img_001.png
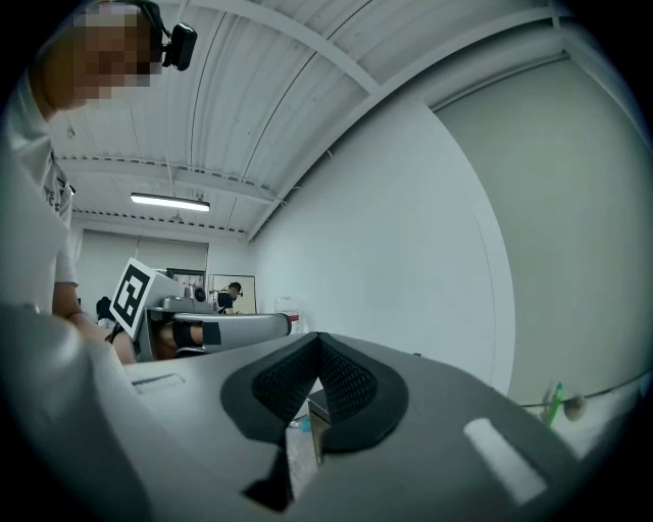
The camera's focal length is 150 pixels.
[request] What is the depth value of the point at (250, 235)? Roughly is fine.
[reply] 3539 mm
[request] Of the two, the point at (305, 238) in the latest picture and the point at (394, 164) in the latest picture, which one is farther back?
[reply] The point at (305, 238) in the latest picture
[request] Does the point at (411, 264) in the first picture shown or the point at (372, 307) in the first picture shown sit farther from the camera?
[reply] The point at (372, 307) in the first picture shown
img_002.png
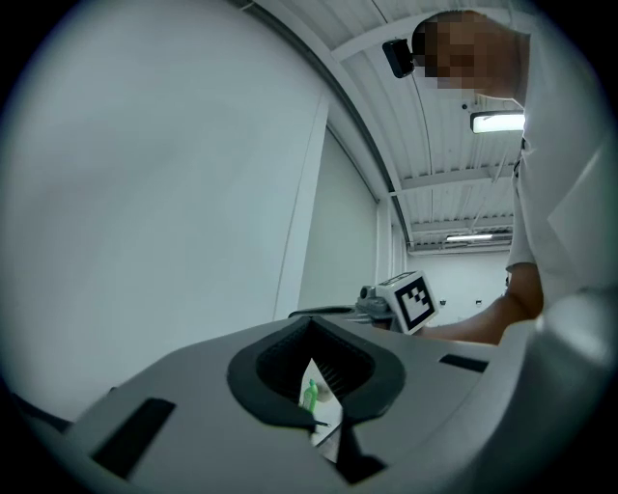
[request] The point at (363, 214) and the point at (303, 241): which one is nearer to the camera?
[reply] The point at (303, 241)
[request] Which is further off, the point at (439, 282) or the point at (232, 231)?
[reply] The point at (439, 282)
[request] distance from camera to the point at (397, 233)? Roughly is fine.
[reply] 2729 mm
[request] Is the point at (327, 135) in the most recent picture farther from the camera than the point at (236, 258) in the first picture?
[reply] No
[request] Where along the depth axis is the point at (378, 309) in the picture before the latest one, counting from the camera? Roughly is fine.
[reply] 984 mm
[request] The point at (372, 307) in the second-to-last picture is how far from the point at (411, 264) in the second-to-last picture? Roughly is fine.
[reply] 397 mm
